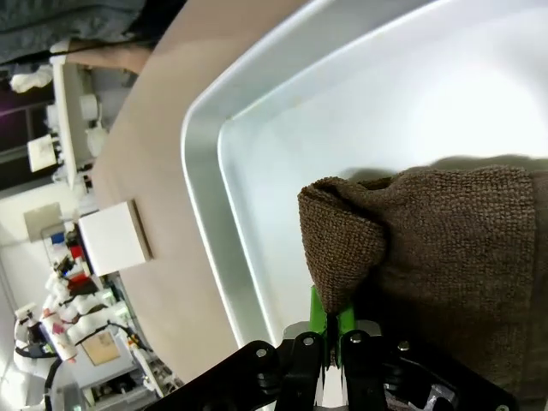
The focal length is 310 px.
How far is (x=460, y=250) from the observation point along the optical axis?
9.8 cm

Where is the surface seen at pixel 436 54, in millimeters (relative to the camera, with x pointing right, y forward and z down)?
(66, 100, -64)

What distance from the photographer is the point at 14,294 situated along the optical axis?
4066mm

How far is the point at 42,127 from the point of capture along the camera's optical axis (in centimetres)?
451.1

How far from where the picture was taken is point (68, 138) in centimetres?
129.3

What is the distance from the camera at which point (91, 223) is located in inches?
18.29

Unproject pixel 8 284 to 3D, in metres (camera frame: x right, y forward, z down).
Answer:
(-4.557, 3.993, 1.223)

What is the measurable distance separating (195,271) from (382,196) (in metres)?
0.274

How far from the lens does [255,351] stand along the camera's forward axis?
9.7 centimetres

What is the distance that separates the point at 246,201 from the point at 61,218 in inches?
228.62

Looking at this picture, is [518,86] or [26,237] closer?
[518,86]

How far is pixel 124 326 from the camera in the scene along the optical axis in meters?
2.098

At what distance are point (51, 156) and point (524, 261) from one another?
16.161 ft

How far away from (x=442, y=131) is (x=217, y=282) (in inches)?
7.72

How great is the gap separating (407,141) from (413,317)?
7.5 centimetres

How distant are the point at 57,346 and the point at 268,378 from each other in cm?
66.3

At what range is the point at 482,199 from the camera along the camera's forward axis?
89 millimetres

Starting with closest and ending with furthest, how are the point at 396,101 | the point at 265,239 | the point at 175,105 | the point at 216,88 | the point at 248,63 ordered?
the point at 396,101 → the point at 248,63 → the point at 216,88 → the point at 265,239 → the point at 175,105

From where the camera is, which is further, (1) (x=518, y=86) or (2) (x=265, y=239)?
(2) (x=265, y=239)

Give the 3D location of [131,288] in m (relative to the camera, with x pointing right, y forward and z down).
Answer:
(-0.369, 0.767, 0.196)

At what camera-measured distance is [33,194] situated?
4.449m

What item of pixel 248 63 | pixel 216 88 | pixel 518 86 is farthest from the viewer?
pixel 216 88

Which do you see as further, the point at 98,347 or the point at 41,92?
the point at 41,92
